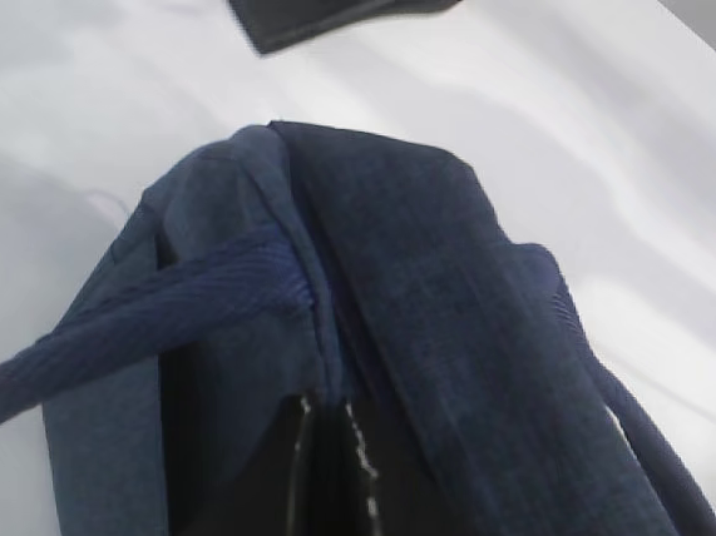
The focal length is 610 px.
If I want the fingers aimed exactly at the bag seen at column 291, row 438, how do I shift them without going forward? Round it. Move 1 cm to the left and 1 cm up to align with the bag seen at column 291, row 438.
